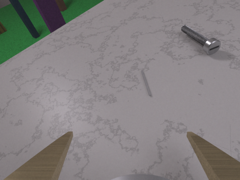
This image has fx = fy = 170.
The in-plane displacement between the gripper axis and the driver bit amounts to 3 centimeters right and 1 centimeter up.
Depth-wise, along the approach, the bolt lies in front of the fingers by 13 centimeters.
For a straight-on approach to the bolt, shift the end effector 12 centimeters right and 6 centimeters up.
Along the gripper's pointing direction, the driver bit lies ahead of the fingertips by 11 centimeters.
